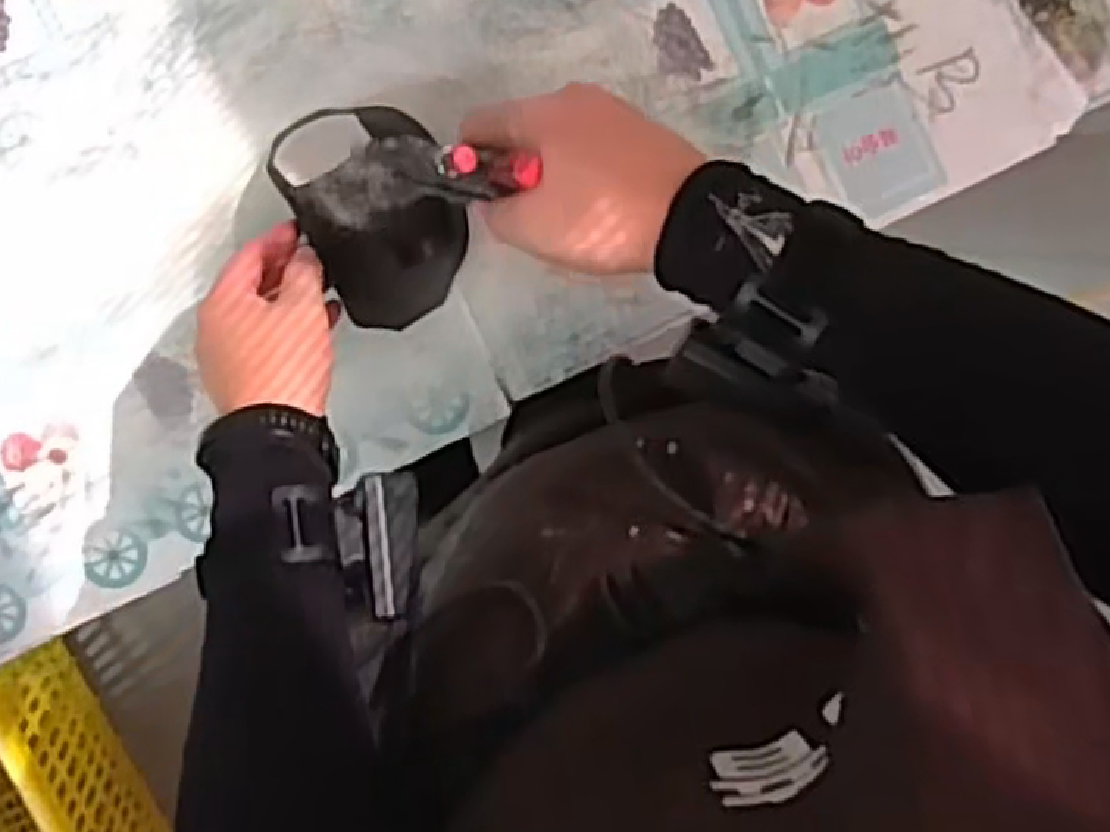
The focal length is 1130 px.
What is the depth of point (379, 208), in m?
0.664
